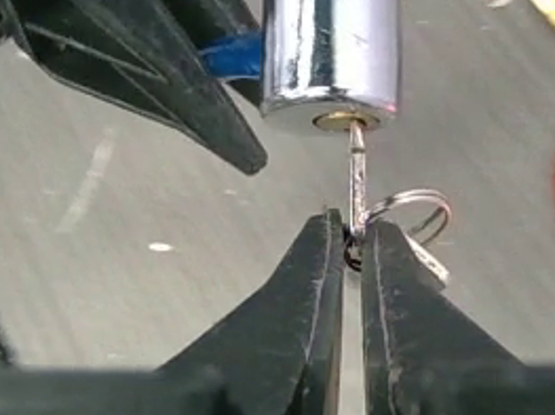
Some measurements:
Estimate how far the point at (439, 321) lies from the point at (218, 123) in the physical scene. Round it. Don't use digits. -> Fifteen centimetres.
Estimate how far the point at (342, 7) lies from the point at (167, 161) in the physical scene. Round it. Don't use digits. -> Forty-four centimetres.
Estimate how far the point at (98, 365) lies from the point at (91, 140) in the physical scene. Round it. Don't use digits. -> Fifteen centimetres.
